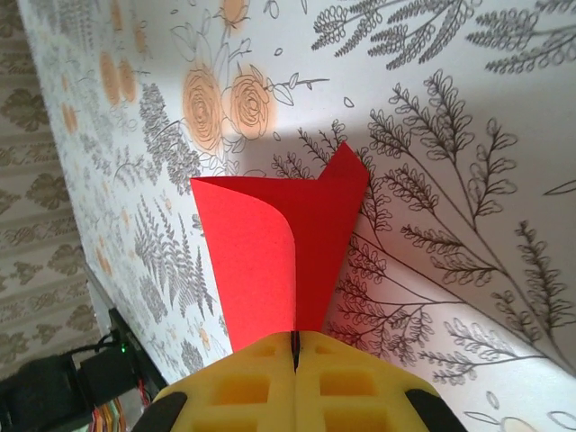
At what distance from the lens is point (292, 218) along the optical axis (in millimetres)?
104

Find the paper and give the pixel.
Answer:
(270, 252)

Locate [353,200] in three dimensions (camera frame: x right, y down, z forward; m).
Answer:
(0.019, -0.005, 0.109)

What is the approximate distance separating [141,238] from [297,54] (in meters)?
0.257

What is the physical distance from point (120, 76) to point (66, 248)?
1.804ft

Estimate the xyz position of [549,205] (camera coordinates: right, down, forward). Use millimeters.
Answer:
(55, -2, 74)

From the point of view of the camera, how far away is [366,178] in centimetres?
10.8

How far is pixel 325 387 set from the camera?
0.070 m

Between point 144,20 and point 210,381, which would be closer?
point 210,381

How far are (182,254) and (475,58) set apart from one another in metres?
0.218

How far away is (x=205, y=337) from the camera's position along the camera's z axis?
10.19 inches

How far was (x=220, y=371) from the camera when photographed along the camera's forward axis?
0.231ft

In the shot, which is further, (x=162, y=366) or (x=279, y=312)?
(x=162, y=366)

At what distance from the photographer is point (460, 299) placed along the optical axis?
0.313ft

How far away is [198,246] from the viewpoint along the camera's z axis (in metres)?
0.223

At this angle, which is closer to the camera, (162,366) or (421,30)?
(421,30)

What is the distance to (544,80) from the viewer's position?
0.226ft

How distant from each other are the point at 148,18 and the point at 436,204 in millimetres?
188
